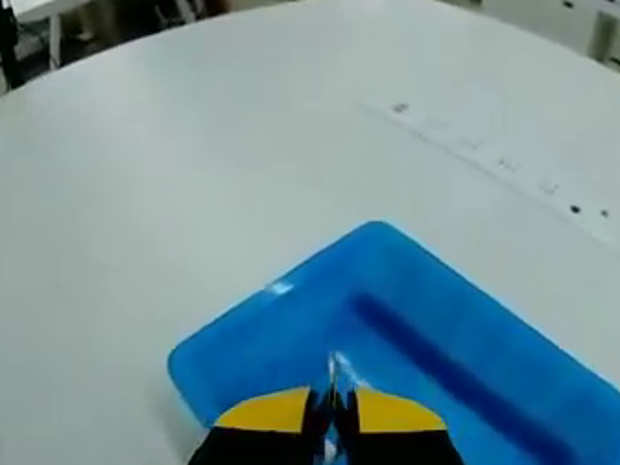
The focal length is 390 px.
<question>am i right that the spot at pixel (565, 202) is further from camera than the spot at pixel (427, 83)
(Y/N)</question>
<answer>N</answer>
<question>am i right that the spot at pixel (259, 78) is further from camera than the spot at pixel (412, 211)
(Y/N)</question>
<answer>Y</answer>
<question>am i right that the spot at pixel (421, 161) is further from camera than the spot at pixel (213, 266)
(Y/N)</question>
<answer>Y</answer>
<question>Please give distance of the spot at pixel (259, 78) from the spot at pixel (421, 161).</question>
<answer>0.227 metres</answer>
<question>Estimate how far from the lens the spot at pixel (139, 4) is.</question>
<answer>1.912 metres</answer>
